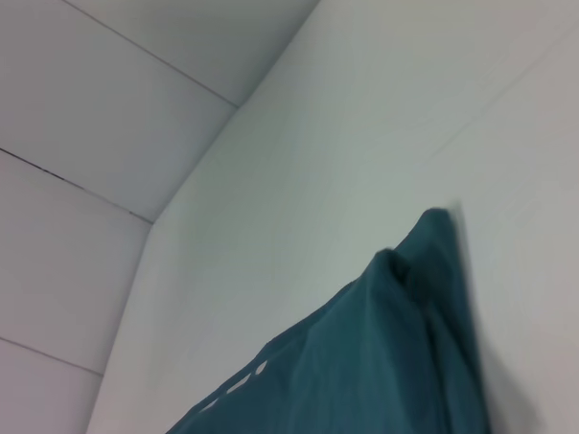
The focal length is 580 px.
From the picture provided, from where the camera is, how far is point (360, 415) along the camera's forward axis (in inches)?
13.95

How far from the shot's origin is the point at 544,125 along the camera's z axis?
0.34 meters

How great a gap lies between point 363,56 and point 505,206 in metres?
0.37

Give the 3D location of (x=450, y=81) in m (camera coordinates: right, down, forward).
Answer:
(0.127, -0.107, 0.462)

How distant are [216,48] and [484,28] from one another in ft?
2.08

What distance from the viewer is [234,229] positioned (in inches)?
30.67

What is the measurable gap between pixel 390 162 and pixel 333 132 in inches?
6.21

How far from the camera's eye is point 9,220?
3.719 ft

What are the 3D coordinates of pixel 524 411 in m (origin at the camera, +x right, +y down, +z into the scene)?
(0.106, 0.088, 0.264)

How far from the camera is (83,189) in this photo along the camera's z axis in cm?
125.4

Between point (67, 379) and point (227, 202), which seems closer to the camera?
point (227, 202)

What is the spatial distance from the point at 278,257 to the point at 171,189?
2.299 feet

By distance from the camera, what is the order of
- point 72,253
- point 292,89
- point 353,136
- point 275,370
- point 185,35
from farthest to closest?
point 72,253
point 185,35
point 292,89
point 353,136
point 275,370

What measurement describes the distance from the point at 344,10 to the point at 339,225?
16.43 inches

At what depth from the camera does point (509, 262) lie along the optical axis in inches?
12.36

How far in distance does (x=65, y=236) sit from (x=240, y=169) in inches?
19.07

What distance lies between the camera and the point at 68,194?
1.23 m

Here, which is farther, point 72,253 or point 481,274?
point 72,253

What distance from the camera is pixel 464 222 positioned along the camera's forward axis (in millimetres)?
362

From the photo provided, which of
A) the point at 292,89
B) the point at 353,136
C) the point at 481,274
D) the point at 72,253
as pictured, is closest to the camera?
the point at 481,274

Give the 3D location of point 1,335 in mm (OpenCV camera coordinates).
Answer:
(-494, 204, 1013)

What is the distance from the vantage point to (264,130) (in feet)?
2.89
